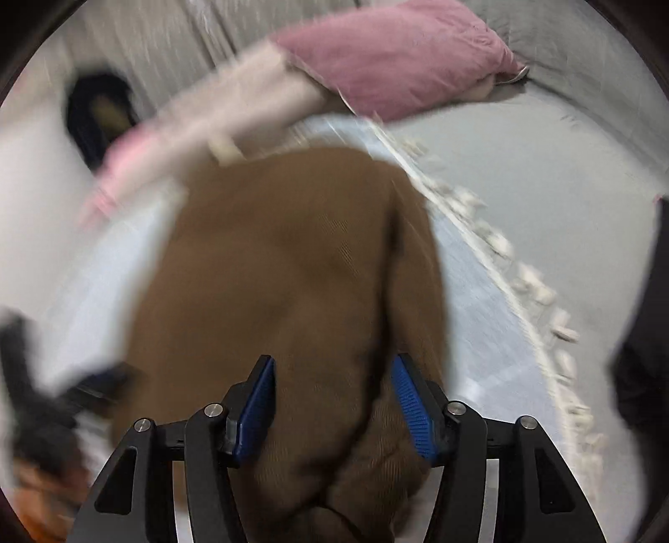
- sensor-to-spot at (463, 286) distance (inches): 8.8
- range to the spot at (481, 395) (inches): 6.5
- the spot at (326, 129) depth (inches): 18.7
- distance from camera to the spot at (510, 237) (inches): 9.2
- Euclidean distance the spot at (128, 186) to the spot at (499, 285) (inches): 41.6
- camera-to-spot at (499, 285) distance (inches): 8.3
